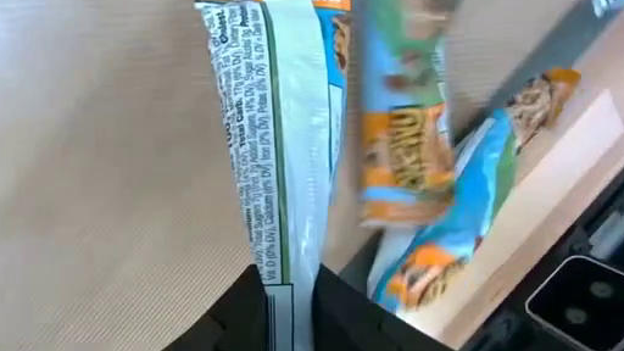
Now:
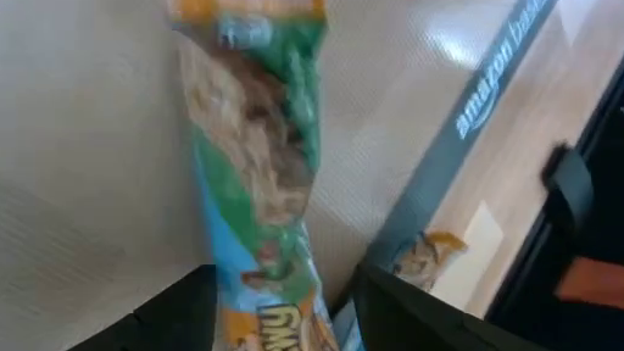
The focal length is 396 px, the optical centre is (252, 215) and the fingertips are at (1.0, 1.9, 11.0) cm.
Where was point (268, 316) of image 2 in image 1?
[398, 116]
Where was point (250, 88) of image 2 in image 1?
out of view
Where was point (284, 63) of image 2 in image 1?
out of view
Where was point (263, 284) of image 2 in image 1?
[399, 88]
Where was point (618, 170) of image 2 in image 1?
out of view
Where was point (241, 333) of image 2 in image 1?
[373, 133]
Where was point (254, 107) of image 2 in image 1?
out of view
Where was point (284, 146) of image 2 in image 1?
out of view
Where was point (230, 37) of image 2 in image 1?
out of view
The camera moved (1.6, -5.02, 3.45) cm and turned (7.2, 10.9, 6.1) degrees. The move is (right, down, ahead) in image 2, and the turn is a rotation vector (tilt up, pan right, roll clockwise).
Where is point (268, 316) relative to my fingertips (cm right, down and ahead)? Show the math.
In image 1: (398, 116)
Lens distortion: small
With the camera's turn undone = (398, 116) rotated by (-7.2, -10.9, -6.1) degrees = (307, 161)
Shift in y = 161 - 316 = -155 px
Pixels from centre = 161 - 215 = -54 px
Depth = (focal length * move down - pixels from centre * move ahead) / shift = (396 * (-5.02) - (-54) * 3.45) / (-155) = (-1987.92 - (-186.3)) / (-155) = -1801.62 / (-155) = 11.6 cm
Right of the camera = (x - centre x) * depth / focal length = (268 - 252) * 11.6 / 396 = 0.5 cm
Down from the camera = (y - centre y) * depth / focal length = (316 - 215) * 11.6 / 396 = 3.0 cm
From the fingertips = (right, down, depth) - fingertips = (0.5, 3.0, 11.6) - (1.0, 1.9, 11.0) = (-0.5, 1.1, 0.6) cm
Between the fingers? maybe
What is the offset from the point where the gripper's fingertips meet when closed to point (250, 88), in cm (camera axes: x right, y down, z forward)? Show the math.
In image 1: out of view, so can't triangulate
Depth ~ 9.4 cm
Right of the camera = (x - centre x) * depth / focal length = (250 - 252) * 9.4 / 396 = 0.0 cm
Down from the camera = (y - centre y) * depth / focal length = (88 - 215) * 9.4 / 396 = -3.0 cm
From the fingertips = (right, down, depth) - fingertips = (0.0, -3.0, 9.4) - (1.0, 1.9, 11.0) = (-1.0, -4.9, -1.6) cm
Between the fingers? no
